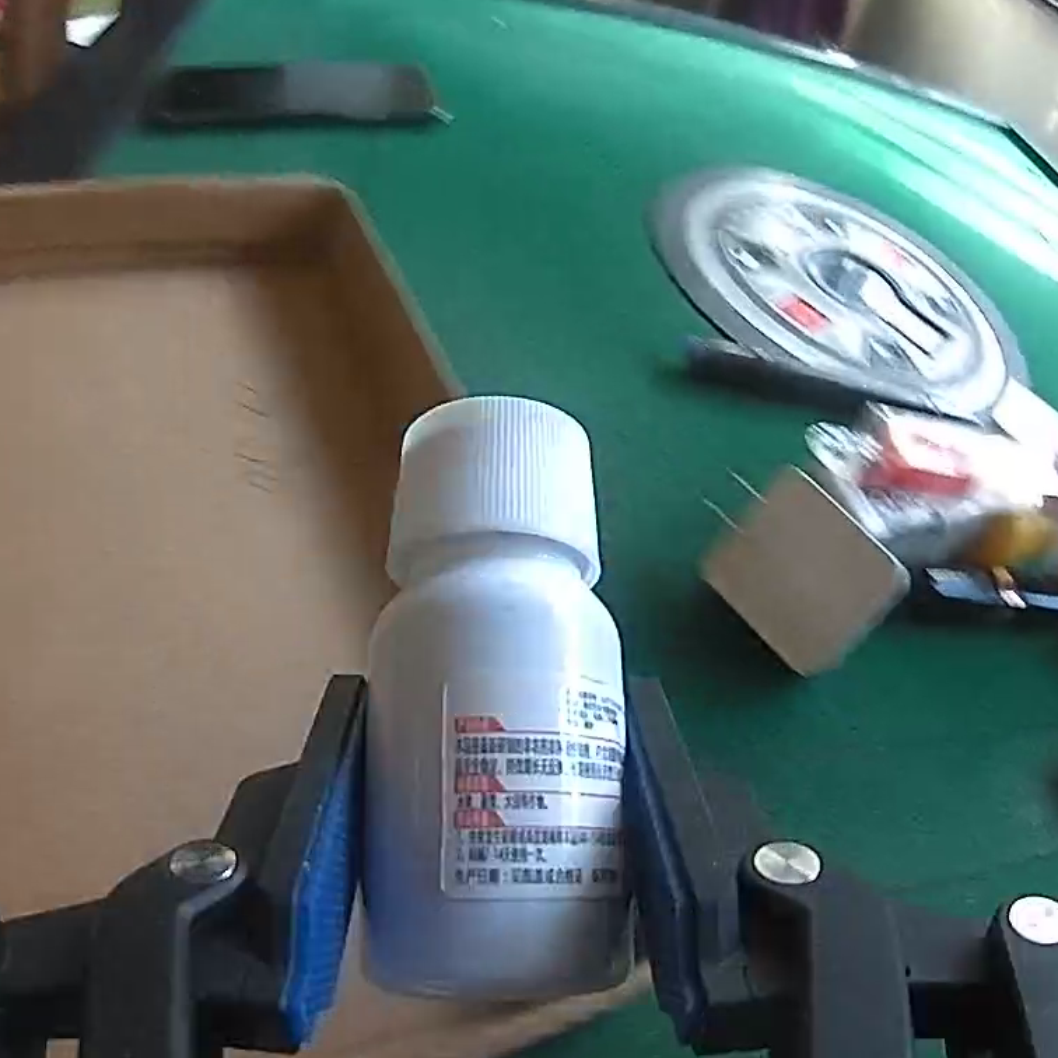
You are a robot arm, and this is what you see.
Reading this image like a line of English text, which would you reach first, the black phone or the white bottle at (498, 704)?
The black phone.
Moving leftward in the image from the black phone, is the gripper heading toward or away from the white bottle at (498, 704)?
Away from.
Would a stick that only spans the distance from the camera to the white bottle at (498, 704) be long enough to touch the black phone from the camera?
No.
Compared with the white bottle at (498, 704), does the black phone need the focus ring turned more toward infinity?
Yes.
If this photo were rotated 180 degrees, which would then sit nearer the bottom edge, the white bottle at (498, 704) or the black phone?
The black phone.
